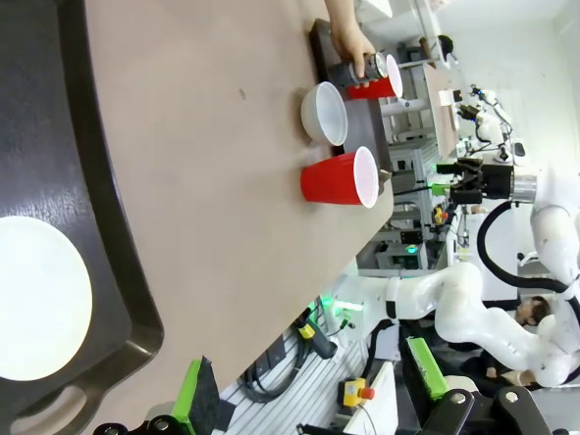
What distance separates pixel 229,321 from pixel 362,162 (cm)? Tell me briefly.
In the real scene, pixel 229,321 and pixel 362,162 are separated by 31.9 centimetres, point to point.

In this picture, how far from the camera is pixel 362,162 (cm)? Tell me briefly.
Pixel 362,162 is at a depth of 55.8 centimetres.

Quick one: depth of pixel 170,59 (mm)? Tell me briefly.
Relative to the camera, pixel 170,59 sits at a depth of 370 millimetres.

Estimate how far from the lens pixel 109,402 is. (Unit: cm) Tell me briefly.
From where the picture was taken, pixel 109,402 is about 28.1 centimetres away.

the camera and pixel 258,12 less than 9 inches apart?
No

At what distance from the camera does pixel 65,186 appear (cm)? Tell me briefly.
Pixel 65,186 sits 26.6 centimetres from the camera.

